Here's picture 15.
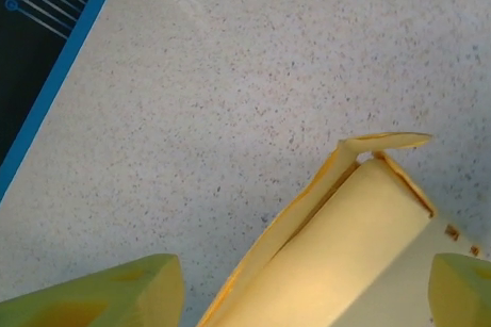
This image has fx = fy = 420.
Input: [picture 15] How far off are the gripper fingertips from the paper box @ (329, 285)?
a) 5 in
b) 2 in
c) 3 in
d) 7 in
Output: c
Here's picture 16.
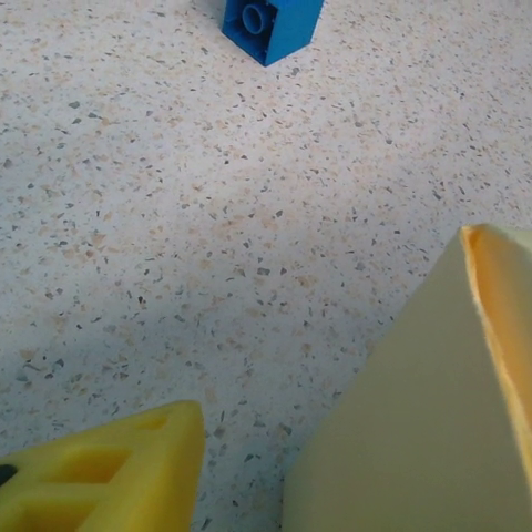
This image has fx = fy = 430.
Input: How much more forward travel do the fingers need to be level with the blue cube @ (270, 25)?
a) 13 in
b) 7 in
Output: b
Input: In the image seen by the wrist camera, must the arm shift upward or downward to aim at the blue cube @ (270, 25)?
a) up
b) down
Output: a
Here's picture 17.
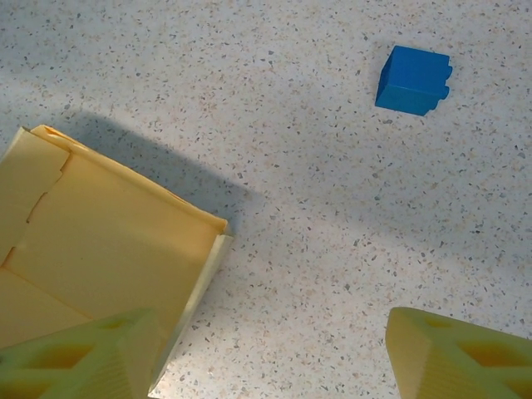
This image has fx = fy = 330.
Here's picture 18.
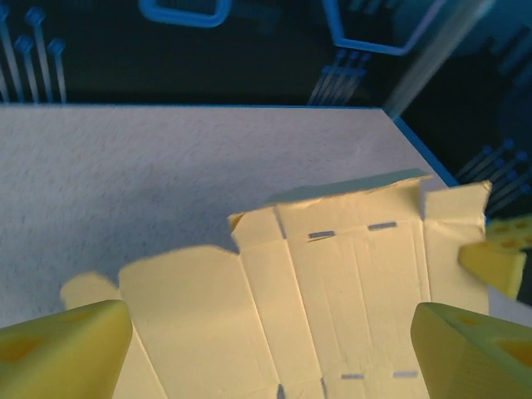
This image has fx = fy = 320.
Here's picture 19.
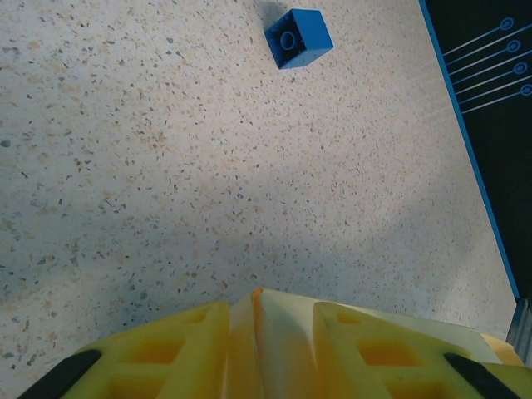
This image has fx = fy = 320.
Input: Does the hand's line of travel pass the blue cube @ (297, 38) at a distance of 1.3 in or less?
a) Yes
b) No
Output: b
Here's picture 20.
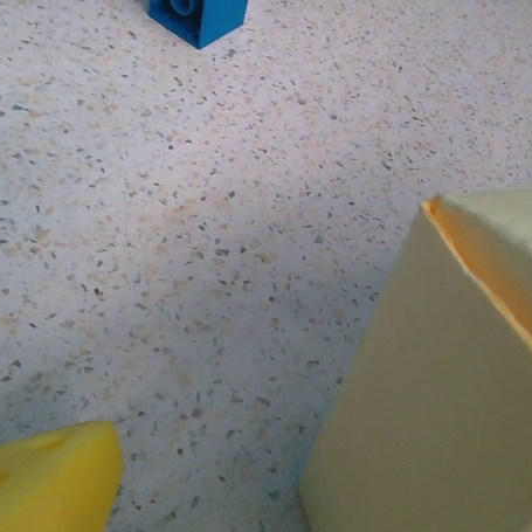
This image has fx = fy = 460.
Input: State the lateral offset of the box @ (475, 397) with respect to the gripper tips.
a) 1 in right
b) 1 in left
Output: a
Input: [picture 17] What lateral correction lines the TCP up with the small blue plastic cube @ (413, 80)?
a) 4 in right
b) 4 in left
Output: a
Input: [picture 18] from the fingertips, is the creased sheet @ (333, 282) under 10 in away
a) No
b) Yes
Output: b
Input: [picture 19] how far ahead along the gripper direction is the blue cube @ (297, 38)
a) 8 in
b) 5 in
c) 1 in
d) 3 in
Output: a
